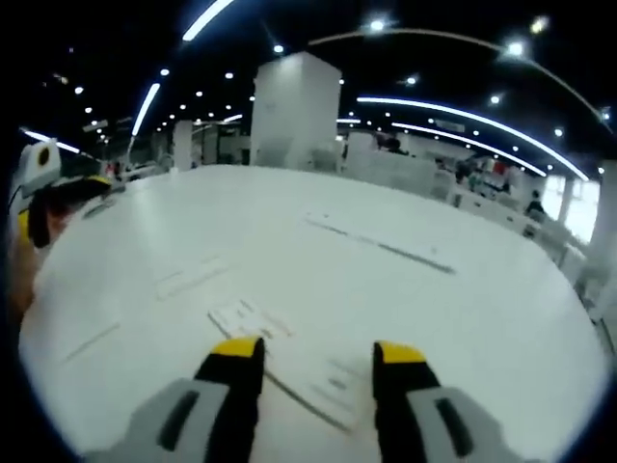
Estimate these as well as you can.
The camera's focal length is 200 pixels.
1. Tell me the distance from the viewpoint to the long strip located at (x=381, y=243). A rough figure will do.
0.3 m
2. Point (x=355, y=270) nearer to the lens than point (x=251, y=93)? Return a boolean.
true
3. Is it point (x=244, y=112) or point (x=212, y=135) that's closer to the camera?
point (x=244, y=112)
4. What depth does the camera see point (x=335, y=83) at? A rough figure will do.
2.6 m
